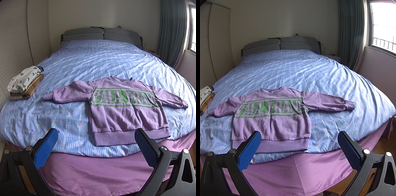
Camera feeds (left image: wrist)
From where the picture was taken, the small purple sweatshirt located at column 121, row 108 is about 16 inches away.
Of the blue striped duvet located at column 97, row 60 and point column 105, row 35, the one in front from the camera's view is the blue striped duvet located at column 97, row 60.
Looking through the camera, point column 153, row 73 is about 27 inches away.
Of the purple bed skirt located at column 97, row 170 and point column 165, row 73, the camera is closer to the purple bed skirt located at column 97, row 170.
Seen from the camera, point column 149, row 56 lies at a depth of 47 inches.
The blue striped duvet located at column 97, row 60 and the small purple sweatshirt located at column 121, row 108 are 22 inches apart.
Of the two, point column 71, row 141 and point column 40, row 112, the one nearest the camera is point column 71, row 141.
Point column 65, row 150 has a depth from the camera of 10 inches.
